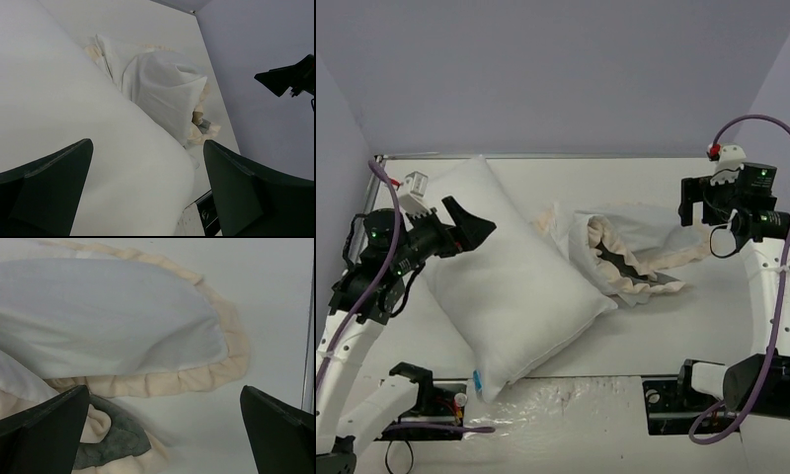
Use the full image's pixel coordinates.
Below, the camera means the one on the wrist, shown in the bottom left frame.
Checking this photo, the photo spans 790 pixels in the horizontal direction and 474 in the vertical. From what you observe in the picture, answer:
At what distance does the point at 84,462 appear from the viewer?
30.5 cm

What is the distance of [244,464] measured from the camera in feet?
1.25

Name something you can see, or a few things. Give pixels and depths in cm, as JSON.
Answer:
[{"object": "metal edge strip", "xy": [312, 303], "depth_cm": 40.4}]

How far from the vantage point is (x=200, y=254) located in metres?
0.41

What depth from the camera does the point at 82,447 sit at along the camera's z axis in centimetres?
31.6

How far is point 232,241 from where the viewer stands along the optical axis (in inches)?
16.19

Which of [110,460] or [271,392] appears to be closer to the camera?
[110,460]

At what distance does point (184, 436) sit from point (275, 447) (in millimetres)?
297

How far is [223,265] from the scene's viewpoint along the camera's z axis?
0.41 m

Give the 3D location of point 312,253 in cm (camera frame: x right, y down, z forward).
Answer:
(25.9, -17.1, 41.2)

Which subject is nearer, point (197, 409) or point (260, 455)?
point (260, 455)

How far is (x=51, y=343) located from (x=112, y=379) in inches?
4.98

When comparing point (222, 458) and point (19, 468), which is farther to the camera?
point (222, 458)

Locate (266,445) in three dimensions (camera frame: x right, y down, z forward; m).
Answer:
(0.048, 0.039, 0.108)

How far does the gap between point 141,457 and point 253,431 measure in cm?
22.3

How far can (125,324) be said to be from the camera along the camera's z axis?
0.995 ft

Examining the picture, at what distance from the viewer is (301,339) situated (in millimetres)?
398

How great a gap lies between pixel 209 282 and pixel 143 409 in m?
0.23
